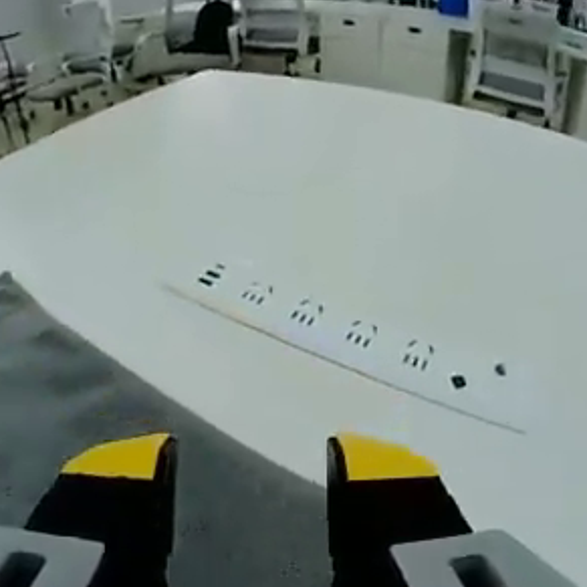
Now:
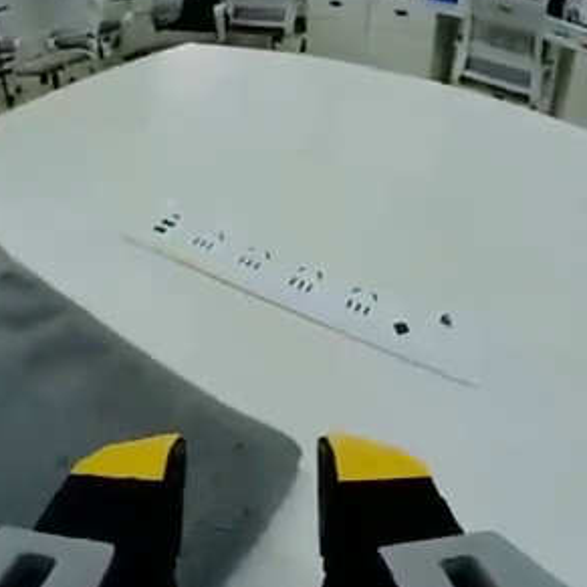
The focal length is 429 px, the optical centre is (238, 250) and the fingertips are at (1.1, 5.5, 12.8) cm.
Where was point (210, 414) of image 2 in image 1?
[250, 467]
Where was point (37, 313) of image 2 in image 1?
[81, 374]
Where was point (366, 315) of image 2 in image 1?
[423, 370]
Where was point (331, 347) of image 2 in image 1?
[392, 405]
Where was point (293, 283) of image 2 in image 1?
[350, 338]
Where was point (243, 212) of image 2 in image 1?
[272, 252]
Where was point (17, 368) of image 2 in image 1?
[62, 433]
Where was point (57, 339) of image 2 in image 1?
[104, 403]
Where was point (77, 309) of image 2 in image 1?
[122, 369]
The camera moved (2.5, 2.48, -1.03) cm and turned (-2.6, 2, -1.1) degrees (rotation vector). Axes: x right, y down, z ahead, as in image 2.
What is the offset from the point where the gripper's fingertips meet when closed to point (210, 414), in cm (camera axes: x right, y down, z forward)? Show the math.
Same point in image 1: (250, 467)
Lens distortion: too large to triangulate
Depth ≈ 21.6 cm
Right of the camera ≈ -1.5 cm
Down from the camera ≈ 8.7 cm
From the fingertips = (right, down, depth) - fingertips = (-1.5, 8.7, 21.6) - (1.1, 5.5, 12.8) = (-2.6, 3.2, 8.8) cm
Between the fingers? no
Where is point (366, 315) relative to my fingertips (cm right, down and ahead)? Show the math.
Same point in image 1: (423, 370)
Lens distortion: too large to triangulate
Depth ≈ 26.6 cm
Right of the camera ≈ 8.2 cm
Down from the camera ≈ 4.2 cm
From the fingertips = (right, down, depth) - fingertips = (8.2, 4.2, 26.6) - (1.1, 5.5, 12.8) = (7.1, -1.3, 13.8) cm
Between the fingers? no
